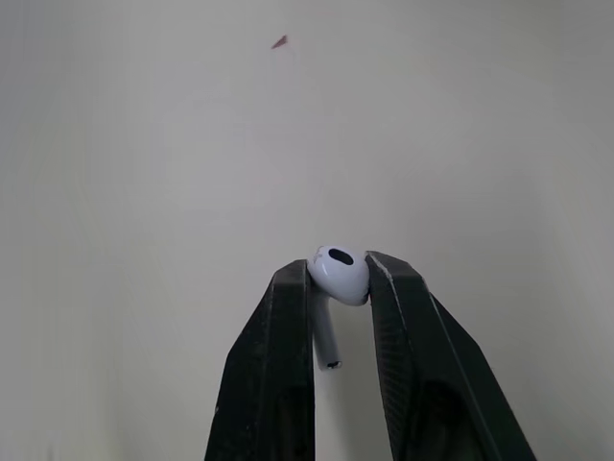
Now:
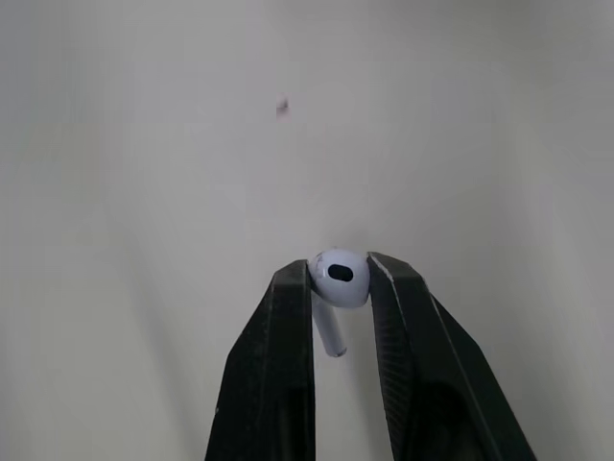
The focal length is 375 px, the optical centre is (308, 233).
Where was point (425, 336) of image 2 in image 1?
on the gripper
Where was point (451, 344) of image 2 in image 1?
on the gripper
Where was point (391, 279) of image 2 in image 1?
on the gripper
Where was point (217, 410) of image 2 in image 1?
on the gripper
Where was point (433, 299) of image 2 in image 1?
on the gripper
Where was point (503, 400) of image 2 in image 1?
on the gripper
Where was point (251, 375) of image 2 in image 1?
on the gripper
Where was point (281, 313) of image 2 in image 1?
on the gripper
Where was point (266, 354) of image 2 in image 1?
on the gripper
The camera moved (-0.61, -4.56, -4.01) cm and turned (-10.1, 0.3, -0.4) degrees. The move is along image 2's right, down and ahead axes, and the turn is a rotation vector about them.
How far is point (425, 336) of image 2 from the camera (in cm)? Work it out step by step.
Match in image 1: it moves with the camera, so can't triangulate
Depth by eye ≈ 6.6 cm
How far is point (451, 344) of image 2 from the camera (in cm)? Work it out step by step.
Match in image 1: it moves with the camera, so can't triangulate
Depth by eye ≈ 6.5 cm
